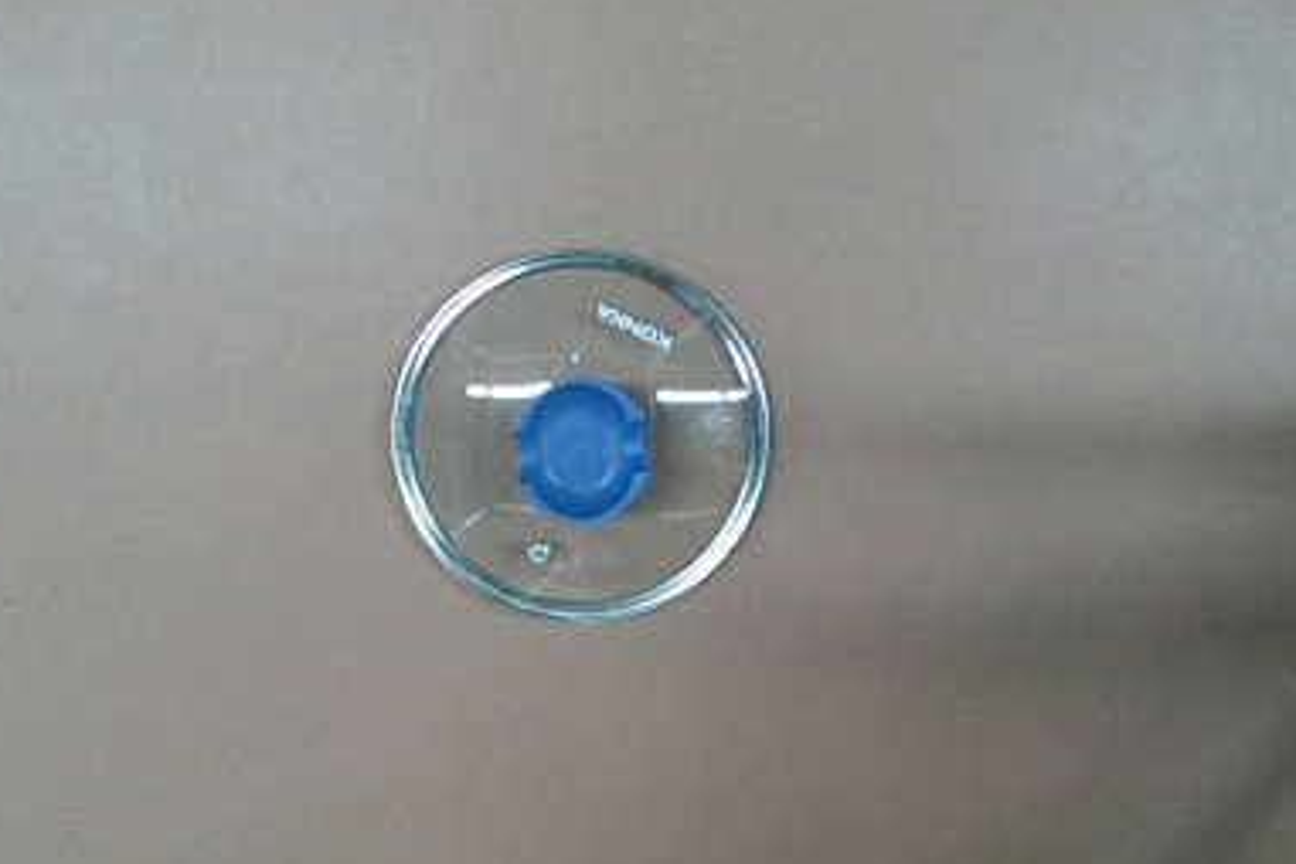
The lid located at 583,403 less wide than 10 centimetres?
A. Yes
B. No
B. No
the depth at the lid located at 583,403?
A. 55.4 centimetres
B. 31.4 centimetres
A. 55.4 centimetres
